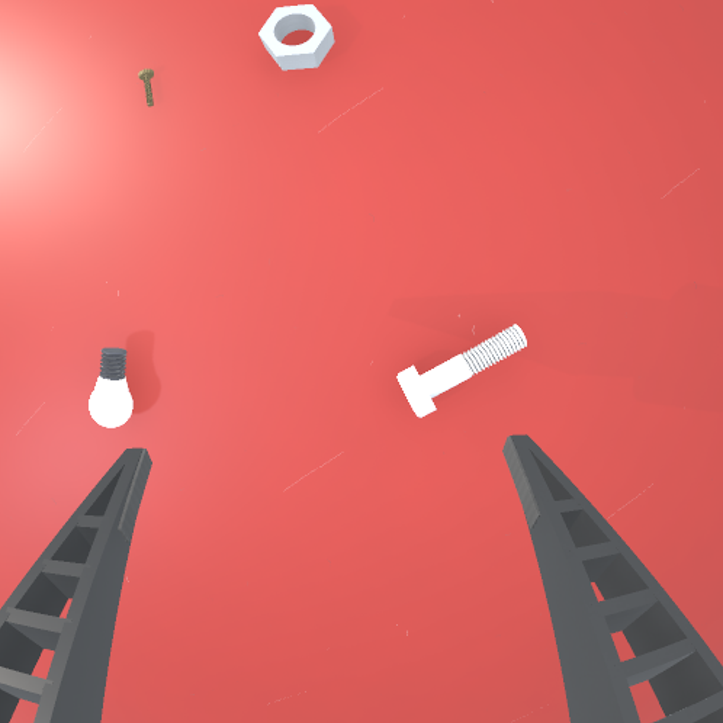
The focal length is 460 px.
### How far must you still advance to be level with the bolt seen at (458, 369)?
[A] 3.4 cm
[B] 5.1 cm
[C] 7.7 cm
[B] 5.1 cm

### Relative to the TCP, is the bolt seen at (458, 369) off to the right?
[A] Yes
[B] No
[A] Yes

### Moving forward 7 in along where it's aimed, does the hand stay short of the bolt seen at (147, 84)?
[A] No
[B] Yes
[A] No

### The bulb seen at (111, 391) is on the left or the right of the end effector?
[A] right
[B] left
[B] left

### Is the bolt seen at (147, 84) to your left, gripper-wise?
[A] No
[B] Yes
[B] Yes

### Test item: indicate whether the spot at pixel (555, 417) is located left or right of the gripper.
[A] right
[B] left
[A] right

